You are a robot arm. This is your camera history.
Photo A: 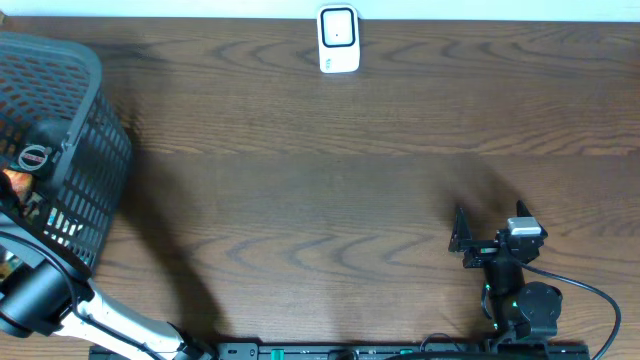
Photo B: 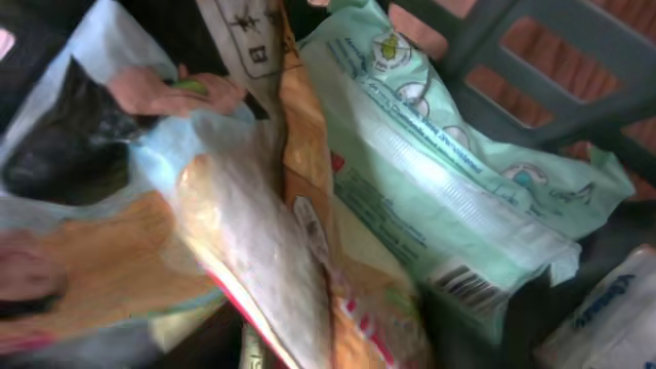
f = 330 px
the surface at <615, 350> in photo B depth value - 0.093 meters.
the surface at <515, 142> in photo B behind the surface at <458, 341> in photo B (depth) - 0.037 meters.
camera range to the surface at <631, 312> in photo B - 0.095 meters.
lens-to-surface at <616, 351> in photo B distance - 0.093 meters.
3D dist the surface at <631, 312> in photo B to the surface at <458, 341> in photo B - 0.069 meters.
